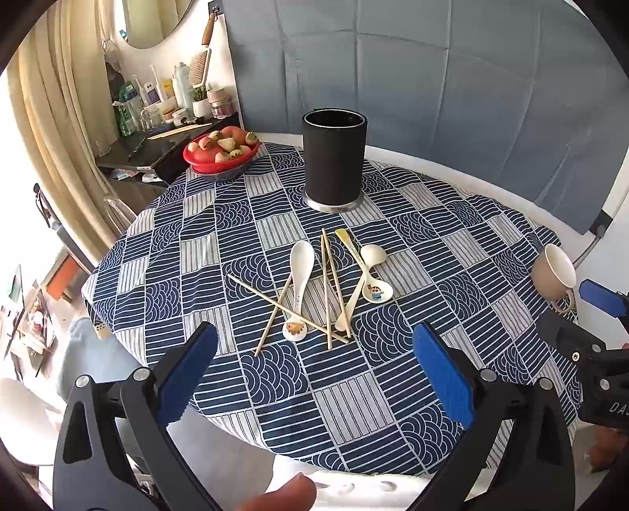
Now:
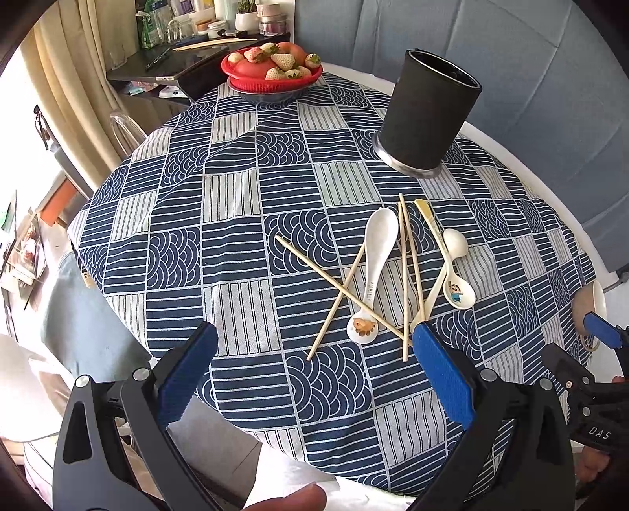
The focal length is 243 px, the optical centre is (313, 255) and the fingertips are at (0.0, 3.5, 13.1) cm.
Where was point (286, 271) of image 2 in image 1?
[238, 298]
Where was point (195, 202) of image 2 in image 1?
[176, 261]
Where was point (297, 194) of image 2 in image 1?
[244, 245]
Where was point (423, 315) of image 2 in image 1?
[345, 315]
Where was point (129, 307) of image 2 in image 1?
[133, 336]
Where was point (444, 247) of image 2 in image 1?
[360, 260]
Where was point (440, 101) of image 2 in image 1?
[334, 148]
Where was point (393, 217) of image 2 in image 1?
[309, 247]
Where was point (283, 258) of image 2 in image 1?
[235, 289]
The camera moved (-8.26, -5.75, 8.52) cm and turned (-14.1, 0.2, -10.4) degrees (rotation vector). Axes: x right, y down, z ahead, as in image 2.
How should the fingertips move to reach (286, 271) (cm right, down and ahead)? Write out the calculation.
Same point in image 1: (238, 298)
Lens distortion: too large to triangulate
Estimated depth ~ 24.6 cm
Right of the camera = (x - centre x) * depth / focal length = (286 - 313) * 24.6 / 243 = -2.7 cm
Down from the camera = (y - centre y) * depth / focal length = (271 - 255) * 24.6 / 243 = 1.6 cm
Offset = (right, down, depth) - fingertips = (-2.7, 1.6, 24.6) - (0.0, 3.5, 13.1) = (-2.7, -1.9, 11.5) cm
Between the fingers? no
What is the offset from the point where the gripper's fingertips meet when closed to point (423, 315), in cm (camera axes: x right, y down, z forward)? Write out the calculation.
Same point in image 1: (345, 315)
Lens distortion: too large to triangulate
Estimated depth ~ 22.7 cm
Right of the camera ~ 11.4 cm
Down from the camera ~ 6.2 cm
Offset = (right, down, depth) - fingertips = (11.4, 6.2, 22.7) - (0.0, 3.5, 13.1) = (11.4, 2.7, 9.6) cm
Between the fingers? no
